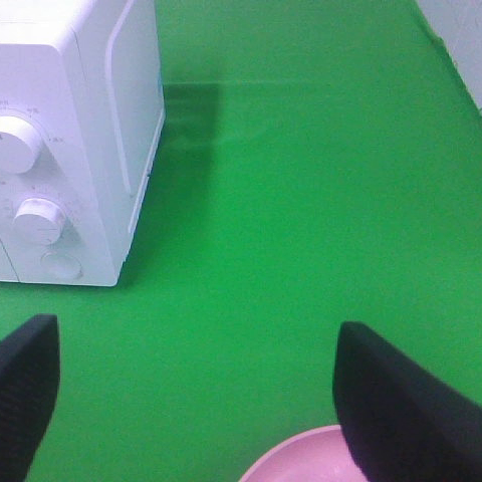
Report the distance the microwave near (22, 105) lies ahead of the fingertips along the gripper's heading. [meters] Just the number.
0.238

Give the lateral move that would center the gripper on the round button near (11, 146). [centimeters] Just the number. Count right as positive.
-12.2

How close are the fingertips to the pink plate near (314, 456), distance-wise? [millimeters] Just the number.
283

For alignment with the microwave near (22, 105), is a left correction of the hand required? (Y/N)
Y

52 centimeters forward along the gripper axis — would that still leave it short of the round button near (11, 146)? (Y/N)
N

